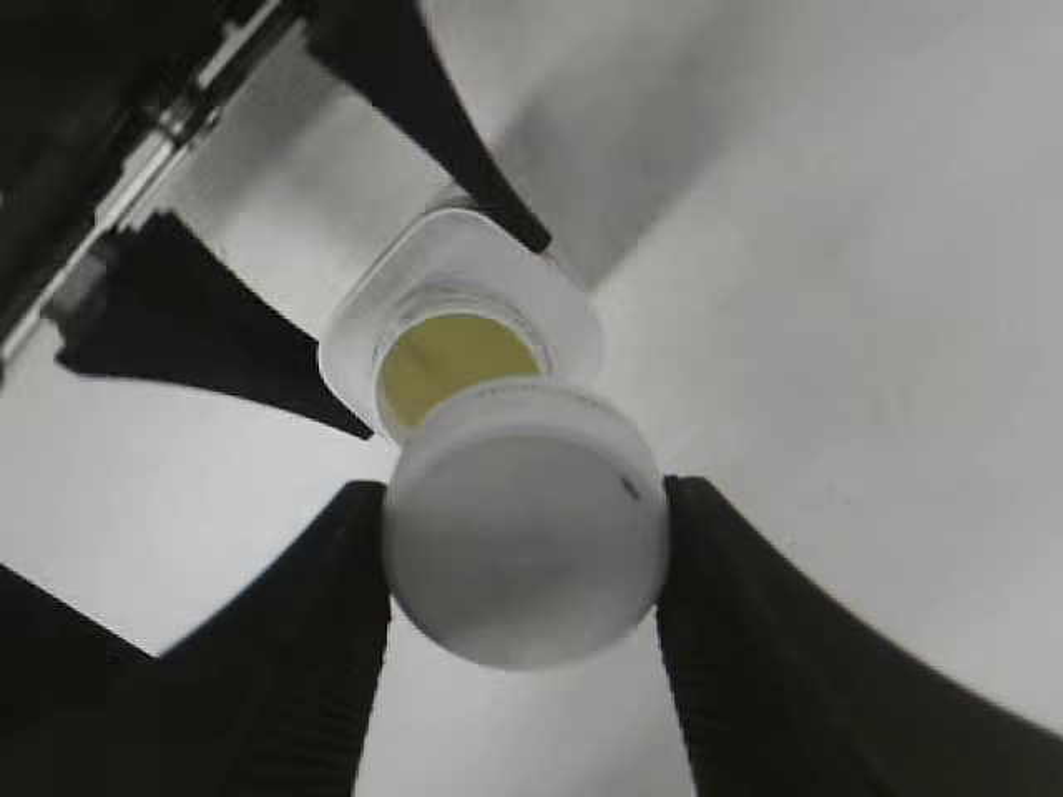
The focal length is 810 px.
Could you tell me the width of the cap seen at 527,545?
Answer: 0.036 meters
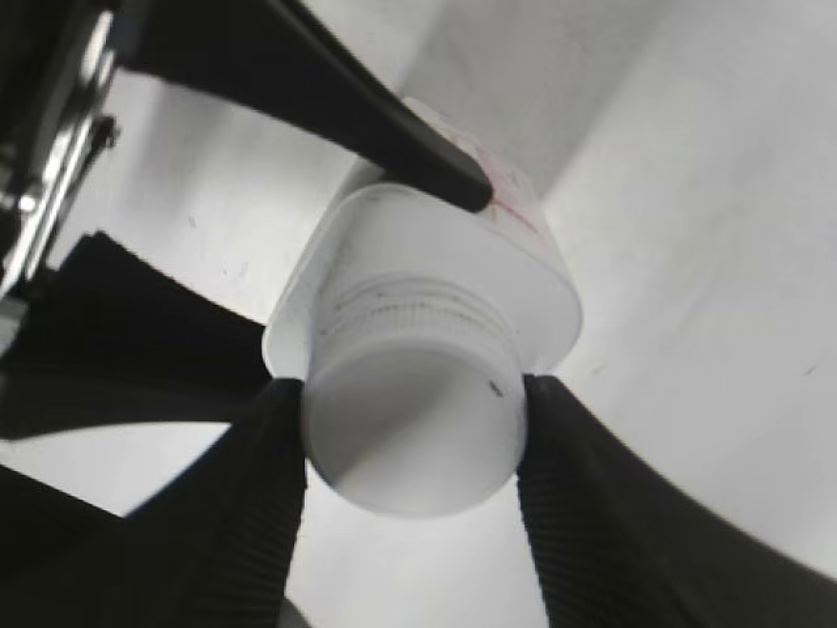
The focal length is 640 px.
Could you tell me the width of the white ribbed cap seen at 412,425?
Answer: 0.035 meters
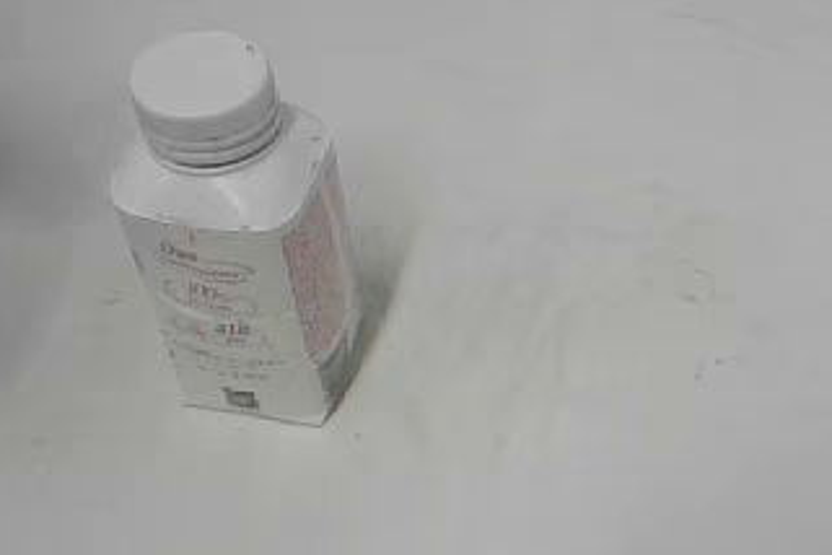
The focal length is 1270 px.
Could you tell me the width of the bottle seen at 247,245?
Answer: 0.064 meters
